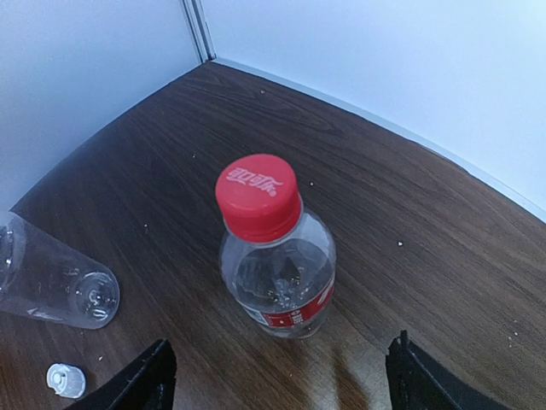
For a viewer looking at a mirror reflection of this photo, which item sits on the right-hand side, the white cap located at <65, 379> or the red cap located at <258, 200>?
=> the white cap
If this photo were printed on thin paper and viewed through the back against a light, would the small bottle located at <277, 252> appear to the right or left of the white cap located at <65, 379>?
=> left
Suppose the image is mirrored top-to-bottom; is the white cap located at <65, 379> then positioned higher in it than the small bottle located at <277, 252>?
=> yes
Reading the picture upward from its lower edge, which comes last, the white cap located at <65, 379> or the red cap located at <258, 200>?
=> the red cap
